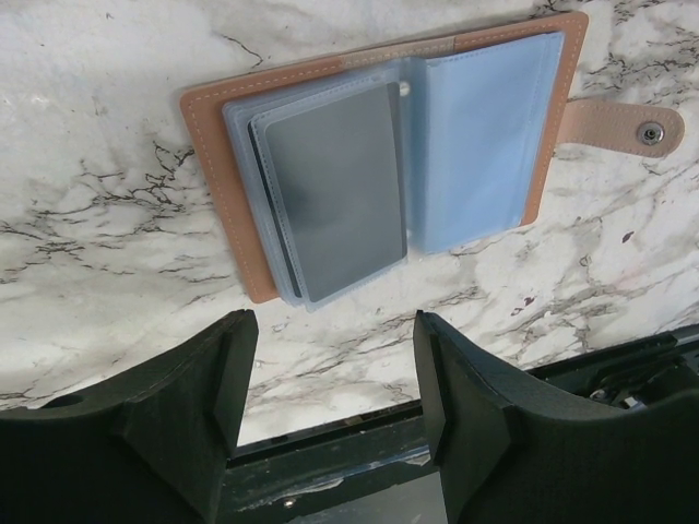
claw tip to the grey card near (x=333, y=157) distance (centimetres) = 6
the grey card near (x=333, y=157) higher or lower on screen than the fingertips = higher
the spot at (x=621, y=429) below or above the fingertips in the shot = below
